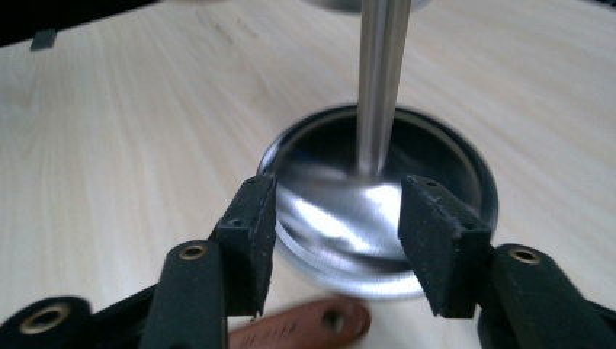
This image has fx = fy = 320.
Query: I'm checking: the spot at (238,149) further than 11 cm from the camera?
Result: yes
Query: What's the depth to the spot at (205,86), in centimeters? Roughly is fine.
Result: 28 cm
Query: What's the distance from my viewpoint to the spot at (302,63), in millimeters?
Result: 292 mm
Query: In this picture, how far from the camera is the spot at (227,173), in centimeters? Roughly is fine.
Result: 22 cm
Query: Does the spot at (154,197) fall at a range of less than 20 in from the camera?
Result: yes
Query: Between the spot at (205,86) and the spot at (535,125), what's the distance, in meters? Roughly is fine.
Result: 0.26 m
